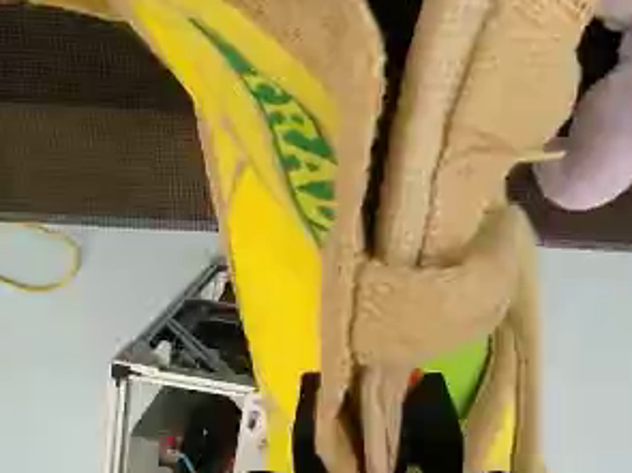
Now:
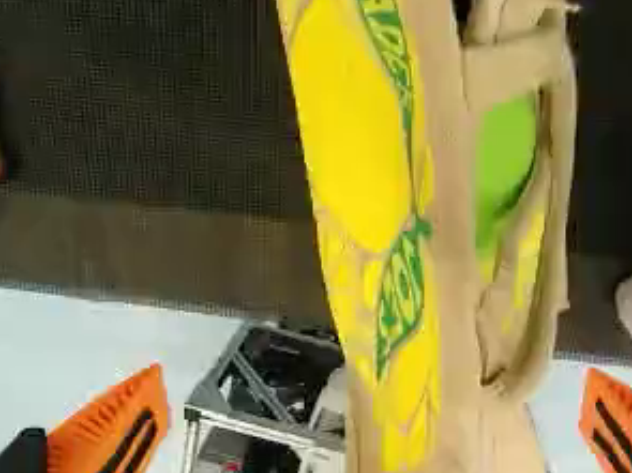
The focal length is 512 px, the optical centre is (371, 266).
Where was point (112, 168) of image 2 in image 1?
[12, 66]
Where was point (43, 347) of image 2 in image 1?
out of view
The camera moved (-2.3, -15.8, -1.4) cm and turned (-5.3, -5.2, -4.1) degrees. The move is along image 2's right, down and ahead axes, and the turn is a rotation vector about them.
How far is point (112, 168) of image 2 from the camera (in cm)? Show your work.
Same point in image 1: (12, 66)
Lens distortion: small
Without the rotation = (12, 66) rotated by (5.3, 5.2, 4.1) degrees = (80, -1)
Shift in y = -1 - 168 = -169 px
Pixels from centre = -1 - 266 = -267 px
Depth = (focal length * move down - pixels from centre * move ahead) / shift = (512 * (-15.8) - (-267) * (-1.4)) / (-169) = (-8089.6 - 373.8) / (-169) = -8463.4 / (-169) = 50.1 cm
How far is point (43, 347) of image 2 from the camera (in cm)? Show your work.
Same point in image 1: out of view, so can't triangulate
Depth: about 139.3 cm
